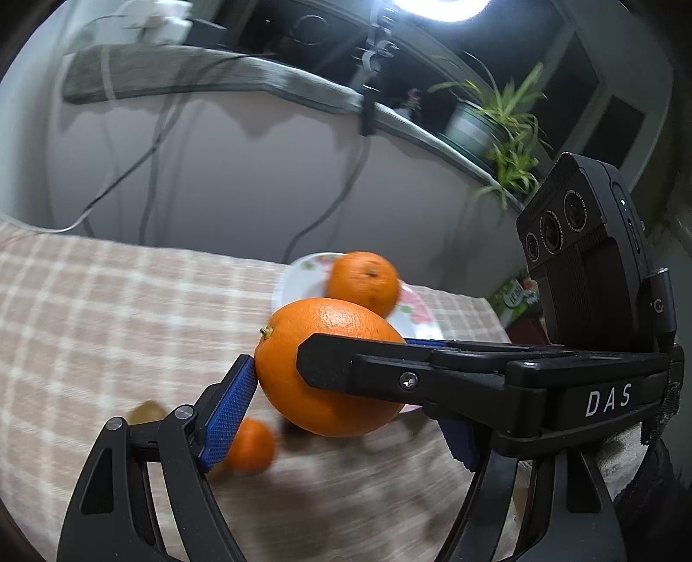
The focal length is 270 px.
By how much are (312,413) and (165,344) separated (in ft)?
0.46

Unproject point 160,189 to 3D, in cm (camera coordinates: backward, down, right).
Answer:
(-30.4, -14.2, -26.4)

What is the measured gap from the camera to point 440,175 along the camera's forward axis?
413 millimetres

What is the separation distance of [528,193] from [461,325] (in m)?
0.25

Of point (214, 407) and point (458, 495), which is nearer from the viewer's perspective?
point (214, 407)

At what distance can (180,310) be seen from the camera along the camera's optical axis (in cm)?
19.2

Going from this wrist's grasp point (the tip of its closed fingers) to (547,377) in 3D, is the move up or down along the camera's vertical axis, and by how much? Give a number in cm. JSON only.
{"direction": "up", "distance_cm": 1.9}

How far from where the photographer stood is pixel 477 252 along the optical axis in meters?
0.61

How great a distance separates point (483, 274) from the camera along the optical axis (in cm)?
69.4

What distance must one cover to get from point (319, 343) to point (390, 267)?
0.18m

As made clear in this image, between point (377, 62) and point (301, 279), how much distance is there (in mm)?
1014

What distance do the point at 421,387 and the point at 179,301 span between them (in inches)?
8.16

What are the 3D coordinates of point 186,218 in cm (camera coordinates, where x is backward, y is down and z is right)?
(-35.3, -10.8, -24.0)

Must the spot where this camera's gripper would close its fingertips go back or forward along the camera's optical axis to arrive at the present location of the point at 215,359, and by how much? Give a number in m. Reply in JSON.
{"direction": "forward", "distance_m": 0.050}

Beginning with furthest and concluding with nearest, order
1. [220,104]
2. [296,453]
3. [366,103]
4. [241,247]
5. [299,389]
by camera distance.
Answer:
[241,247] → [366,103] → [220,104] → [296,453] → [299,389]

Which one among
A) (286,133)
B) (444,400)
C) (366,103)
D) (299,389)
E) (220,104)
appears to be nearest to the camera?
(444,400)

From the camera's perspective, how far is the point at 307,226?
1.419 ft

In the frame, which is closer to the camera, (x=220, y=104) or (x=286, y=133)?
(x=220, y=104)

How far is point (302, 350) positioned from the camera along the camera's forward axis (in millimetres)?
84

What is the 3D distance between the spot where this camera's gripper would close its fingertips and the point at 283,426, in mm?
87

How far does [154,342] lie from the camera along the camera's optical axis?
162 millimetres

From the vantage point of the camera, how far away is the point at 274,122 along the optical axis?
0.953 ft

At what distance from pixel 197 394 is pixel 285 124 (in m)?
0.32

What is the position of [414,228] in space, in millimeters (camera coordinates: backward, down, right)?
(-497, -116, 143)

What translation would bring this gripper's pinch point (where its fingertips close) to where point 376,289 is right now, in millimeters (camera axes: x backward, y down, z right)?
(-101, -33, 31)

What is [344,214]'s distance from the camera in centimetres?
43.4

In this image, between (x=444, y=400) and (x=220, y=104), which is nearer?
(x=444, y=400)
